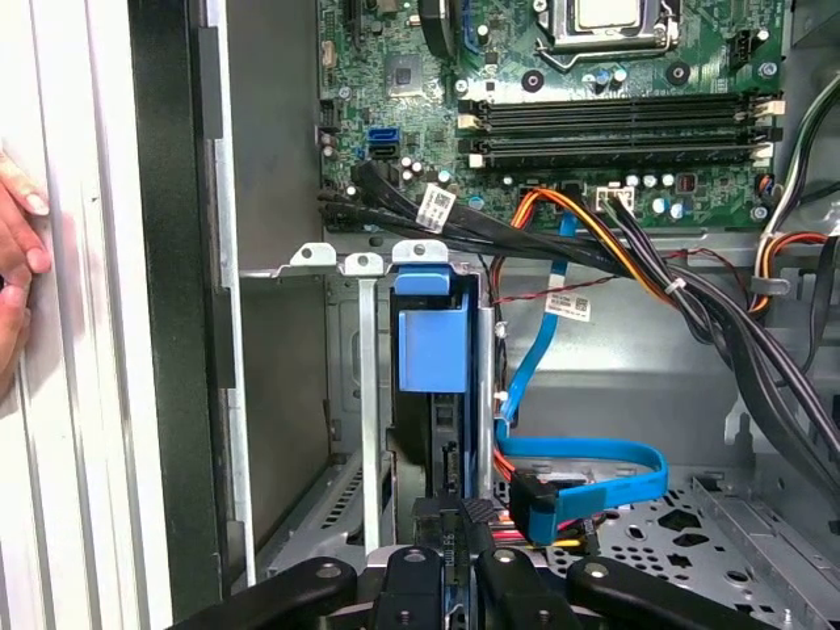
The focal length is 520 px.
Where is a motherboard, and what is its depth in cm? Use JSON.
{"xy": [643, 101], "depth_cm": 27.2}
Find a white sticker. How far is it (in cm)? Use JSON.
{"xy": [439, 202], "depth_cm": 22.7}
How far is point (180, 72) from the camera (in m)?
0.15
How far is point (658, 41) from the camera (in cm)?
27.0
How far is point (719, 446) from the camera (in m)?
0.31
